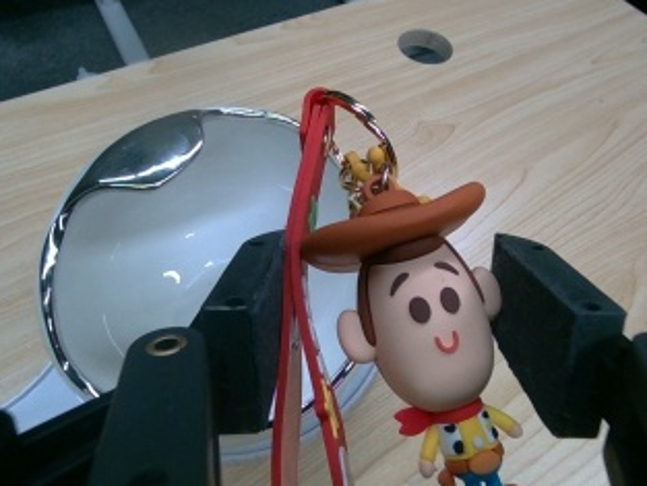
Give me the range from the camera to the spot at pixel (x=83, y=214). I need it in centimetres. It's 15.9 centimetres away.
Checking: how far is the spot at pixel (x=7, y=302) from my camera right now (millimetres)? 250 millimetres from the camera.
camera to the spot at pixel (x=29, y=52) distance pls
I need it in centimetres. 130.5 centimetres from the camera.
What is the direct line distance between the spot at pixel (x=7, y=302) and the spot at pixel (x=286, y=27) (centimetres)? Around 29.6 centimetres, point to point.
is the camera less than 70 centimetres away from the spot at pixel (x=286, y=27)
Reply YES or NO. YES
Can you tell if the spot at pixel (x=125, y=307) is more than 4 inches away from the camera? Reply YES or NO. YES
